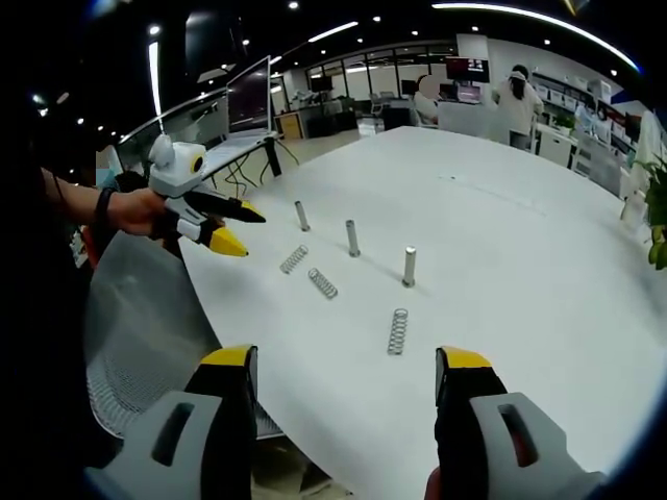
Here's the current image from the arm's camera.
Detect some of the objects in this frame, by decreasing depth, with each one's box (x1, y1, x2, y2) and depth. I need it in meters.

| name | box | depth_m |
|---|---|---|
| grey mesh chair | [369, 93, 385, 118] | 4.494 |
| wooden cabinet | [276, 113, 303, 140] | 4.434 |
| wall-mounted screen | [311, 76, 332, 93] | 4.033 |
| metal spring | [280, 245, 308, 274] | 0.337 |
| silver metal pin | [346, 220, 361, 257] | 0.324 |
| metal spring | [308, 268, 338, 299] | 0.308 |
| silver metal pin | [402, 246, 416, 288] | 0.264 |
| metal spring | [388, 308, 409, 355] | 0.236 |

